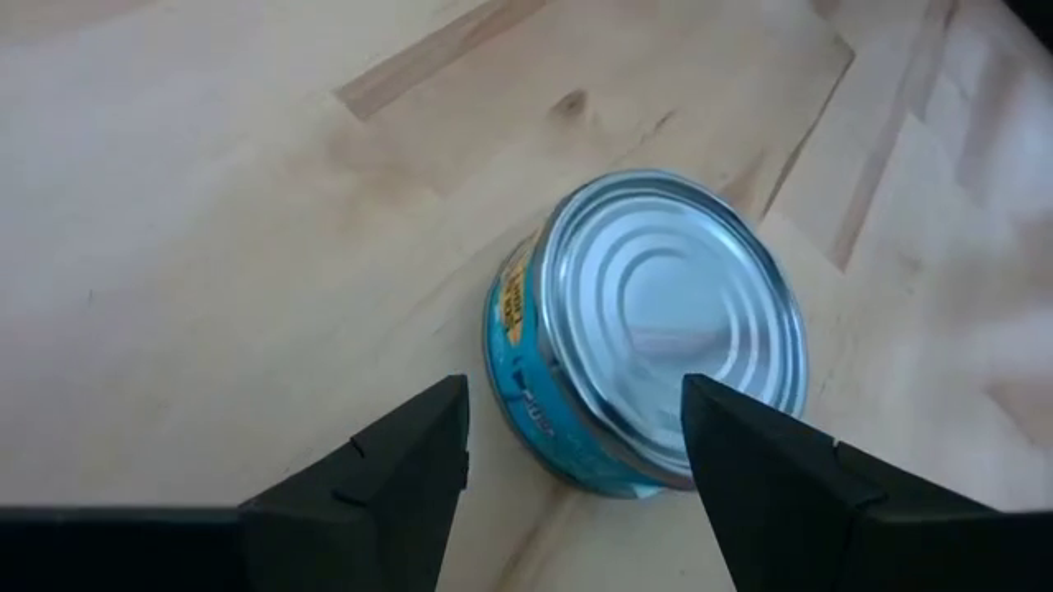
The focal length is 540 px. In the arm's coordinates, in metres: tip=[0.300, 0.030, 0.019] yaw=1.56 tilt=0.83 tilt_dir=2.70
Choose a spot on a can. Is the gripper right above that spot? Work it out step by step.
Can: pixel (642, 298)
Spot straight below the gripper: (570, 398)
Gap right in the image ~ 0.020 m
Gap up in the image ~ 0.025 m
Image right, in the arm's axes = (cos(yaw), sin(yaw)) = (cos(1.56), sin(1.56)) = (0.011, 1.000)
Image up, in the arm's axes = (-sin(yaw), cos(yaw)) = (-1.000, 0.011)
Move = gap right * image right + gap up * image up = 0.020 * (0.011, 1.000) + 0.025 * (-1.000, 0.011) = (-0.025, 0.020) m
New position = tip + move = (0.300, 0.030) + (-0.025, 0.020) = (0.275, 0.050) m
Length of the move = sqrt((-0.025)**2 + 0.020**2) = 0.032 m
Lined up (within 0.02 m)? 0.032 >= 0.02, so no
